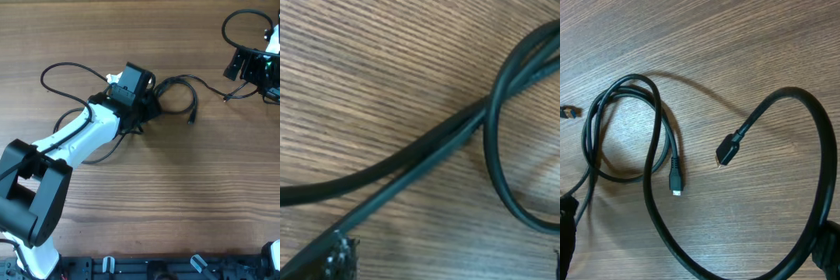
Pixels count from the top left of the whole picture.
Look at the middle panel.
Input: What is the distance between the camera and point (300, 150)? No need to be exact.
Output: That's 12 cm.
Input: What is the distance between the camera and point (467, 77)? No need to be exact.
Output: That's 14 cm.
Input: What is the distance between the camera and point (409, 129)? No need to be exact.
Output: That's 14 cm.
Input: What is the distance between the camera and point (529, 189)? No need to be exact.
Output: That's 16 cm.
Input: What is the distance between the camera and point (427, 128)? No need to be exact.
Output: That's 14 cm.
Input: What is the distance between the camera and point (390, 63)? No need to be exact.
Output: That's 13 cm.
